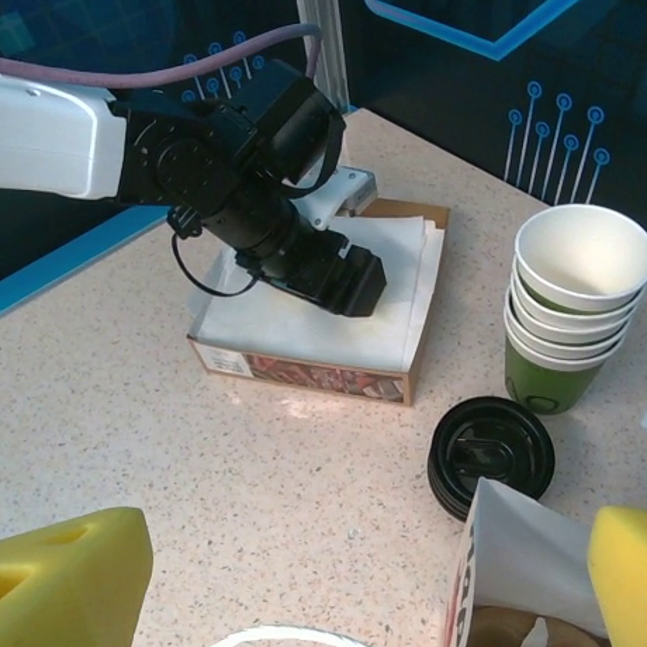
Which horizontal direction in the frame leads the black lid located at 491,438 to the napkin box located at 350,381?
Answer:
Left.
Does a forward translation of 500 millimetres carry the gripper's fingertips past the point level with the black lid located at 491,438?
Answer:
Yes.
